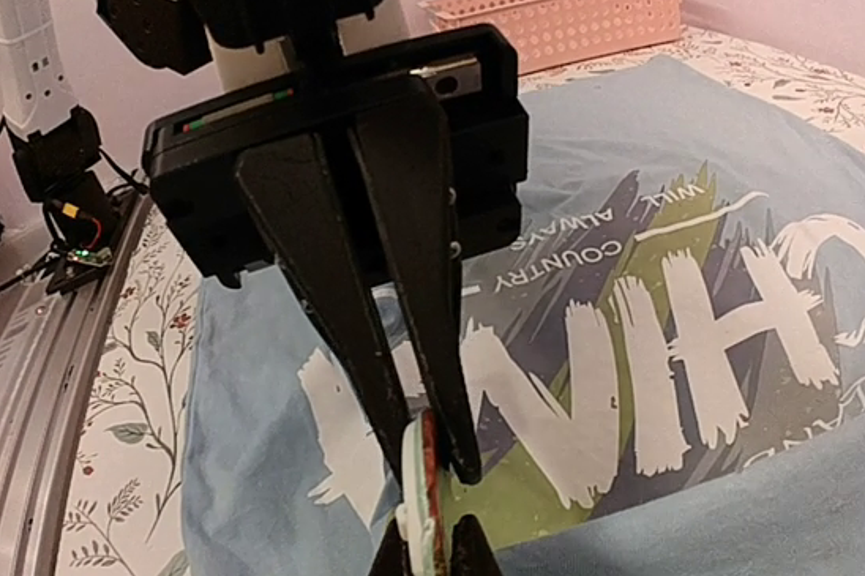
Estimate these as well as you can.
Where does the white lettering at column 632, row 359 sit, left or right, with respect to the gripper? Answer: Right
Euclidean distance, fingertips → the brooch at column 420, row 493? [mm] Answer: 17 millimetres
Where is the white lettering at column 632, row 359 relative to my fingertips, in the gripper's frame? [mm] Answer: 85 millimetres right, 43 millimetres down, 115 millimetres forward
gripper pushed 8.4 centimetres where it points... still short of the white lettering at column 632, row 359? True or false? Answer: True
